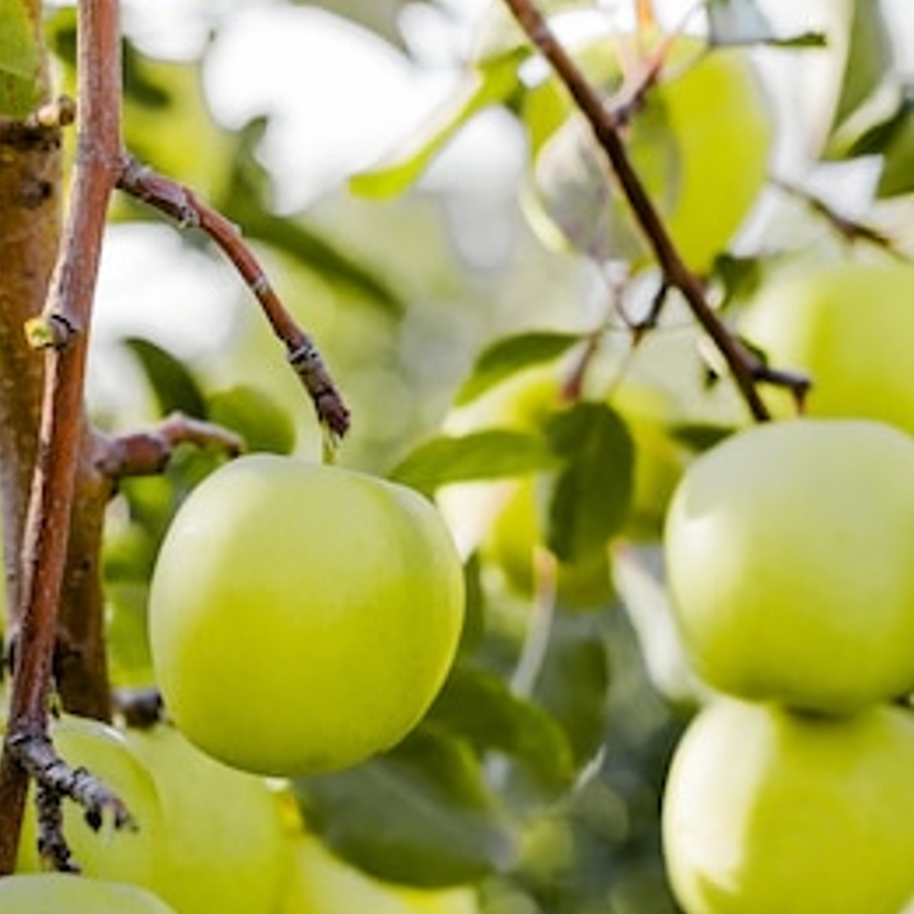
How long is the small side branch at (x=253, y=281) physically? I'd say 7.3 cm.
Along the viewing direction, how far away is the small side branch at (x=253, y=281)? The camera is 81.1 cm from the small side branch at (x=253, y=281).
